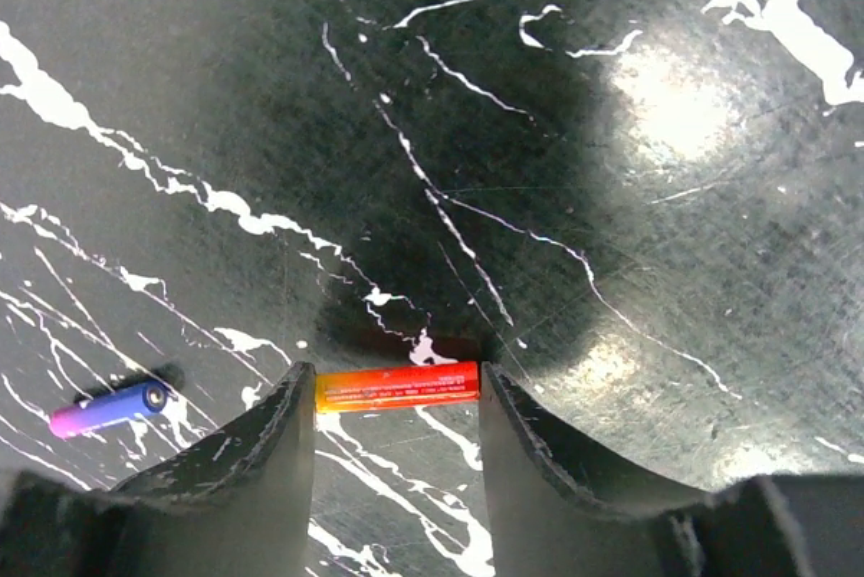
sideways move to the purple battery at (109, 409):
92 millimetres left
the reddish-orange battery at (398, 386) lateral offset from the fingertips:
1 millimetre left
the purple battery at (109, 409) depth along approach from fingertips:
8 millimetres
